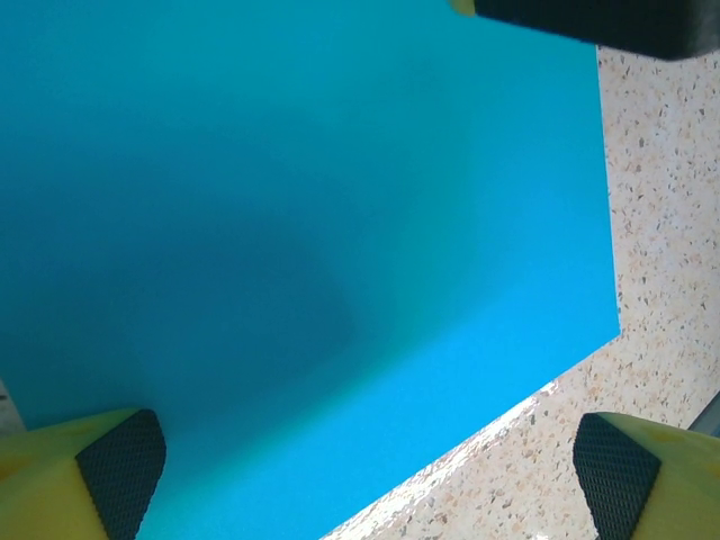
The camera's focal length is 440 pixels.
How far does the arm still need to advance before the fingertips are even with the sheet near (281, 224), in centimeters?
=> 3.0
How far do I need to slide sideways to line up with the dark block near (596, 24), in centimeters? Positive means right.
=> 3.2
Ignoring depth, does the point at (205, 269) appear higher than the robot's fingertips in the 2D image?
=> yes
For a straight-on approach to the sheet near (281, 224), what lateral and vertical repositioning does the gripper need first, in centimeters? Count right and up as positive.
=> -2.0, 3.5
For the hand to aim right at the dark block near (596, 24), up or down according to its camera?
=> up
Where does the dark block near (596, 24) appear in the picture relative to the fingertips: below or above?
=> above
